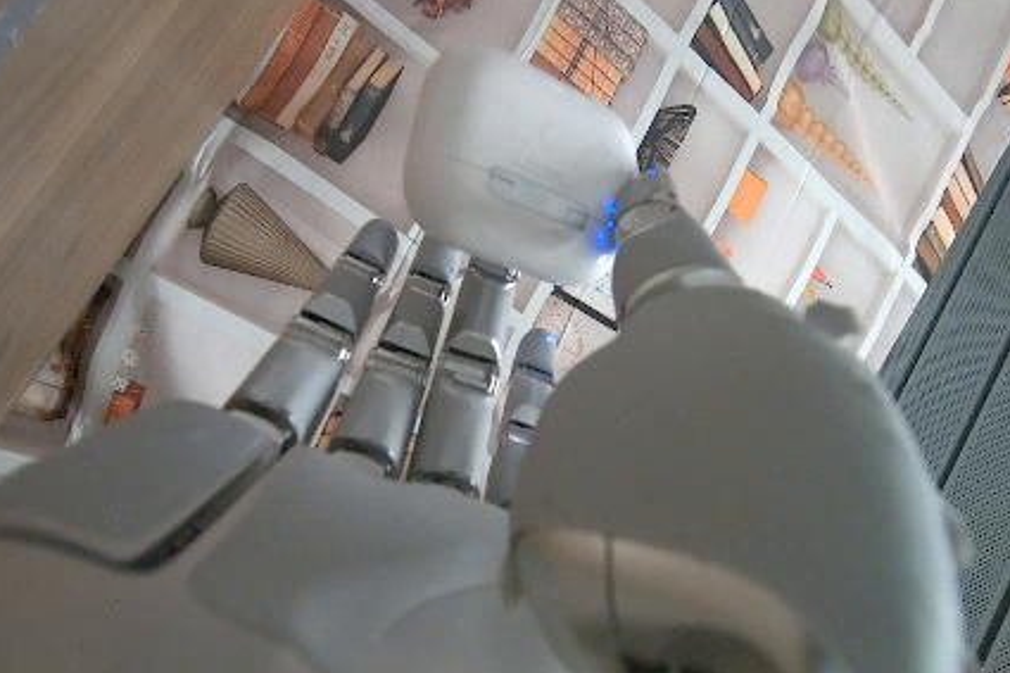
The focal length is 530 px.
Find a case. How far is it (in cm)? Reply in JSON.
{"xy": [519, 139], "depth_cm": 12.1}
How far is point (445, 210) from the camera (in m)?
0.124
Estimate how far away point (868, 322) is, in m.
0.745
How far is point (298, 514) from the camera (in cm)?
6.8
